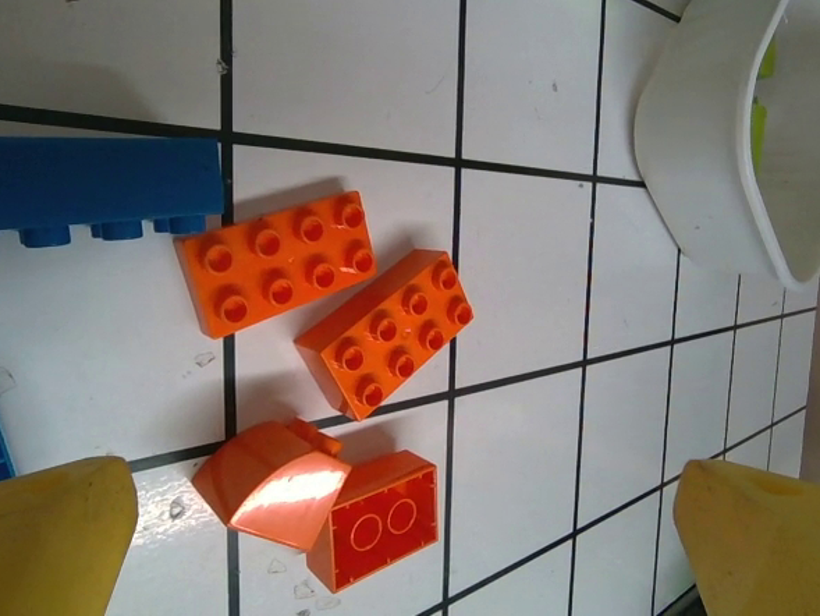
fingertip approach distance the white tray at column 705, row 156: 20 cm
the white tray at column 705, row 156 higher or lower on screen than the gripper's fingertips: higher
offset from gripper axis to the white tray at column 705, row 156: 15 cm right; 1 cm up
